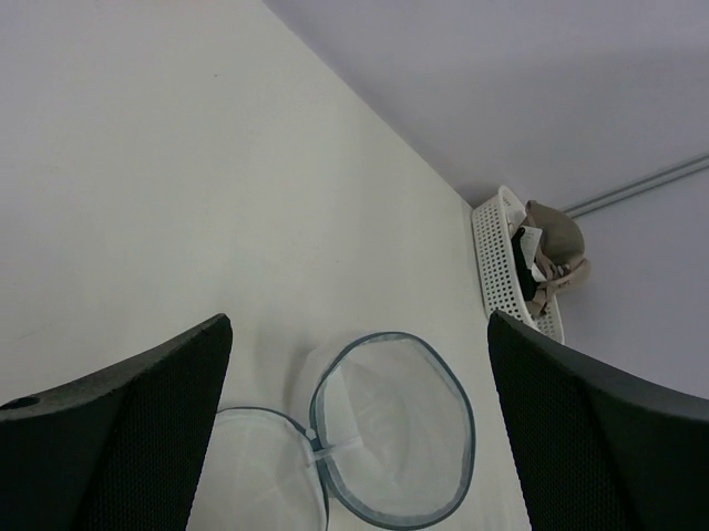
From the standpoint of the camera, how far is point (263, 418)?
1.298ft

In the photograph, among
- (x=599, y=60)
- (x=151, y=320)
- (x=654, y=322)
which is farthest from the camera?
(x=654, y=322)

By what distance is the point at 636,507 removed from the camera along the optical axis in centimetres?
7.0

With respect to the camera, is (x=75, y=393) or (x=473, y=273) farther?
(x=473, y=273)

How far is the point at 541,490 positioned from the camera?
0.105 meters

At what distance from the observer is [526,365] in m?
0.114

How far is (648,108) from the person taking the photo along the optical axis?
2.596 feet

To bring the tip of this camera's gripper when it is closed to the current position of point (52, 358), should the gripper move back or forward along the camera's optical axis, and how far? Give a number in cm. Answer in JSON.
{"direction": "forward", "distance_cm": 13.7}

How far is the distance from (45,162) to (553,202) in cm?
99.0

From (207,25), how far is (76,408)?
55.8 centimetres

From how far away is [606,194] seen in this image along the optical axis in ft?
3.248

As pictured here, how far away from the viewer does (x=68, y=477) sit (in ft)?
0.220

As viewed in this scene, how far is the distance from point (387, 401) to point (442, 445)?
64 mm

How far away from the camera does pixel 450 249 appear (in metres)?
0.837

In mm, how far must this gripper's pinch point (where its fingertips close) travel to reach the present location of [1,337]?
256

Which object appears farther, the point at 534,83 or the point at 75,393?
the point at 534,83

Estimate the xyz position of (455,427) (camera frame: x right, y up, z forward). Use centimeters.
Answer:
(8.8, -14.8, 39.9)

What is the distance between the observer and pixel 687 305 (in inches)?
32.23

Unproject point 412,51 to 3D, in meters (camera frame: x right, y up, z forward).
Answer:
(0.084, 0.352, 0.702)

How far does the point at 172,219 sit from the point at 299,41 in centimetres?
41.9

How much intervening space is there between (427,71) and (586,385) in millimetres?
743

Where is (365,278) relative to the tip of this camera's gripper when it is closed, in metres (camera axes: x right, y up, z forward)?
(0.007, 0.004, 0.441)

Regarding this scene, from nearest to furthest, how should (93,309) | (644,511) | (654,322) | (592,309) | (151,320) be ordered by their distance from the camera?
(644,511) → (93,309) → (151,320) → (654,322) → (592,309)

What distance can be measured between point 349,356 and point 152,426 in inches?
11.73

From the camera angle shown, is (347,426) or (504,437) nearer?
(347,426)

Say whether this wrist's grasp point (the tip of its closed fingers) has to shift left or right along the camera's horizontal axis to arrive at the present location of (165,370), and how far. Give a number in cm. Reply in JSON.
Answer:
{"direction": "left", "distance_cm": 4.3}

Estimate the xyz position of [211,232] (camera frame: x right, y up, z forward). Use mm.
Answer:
(-145, 34, 419)
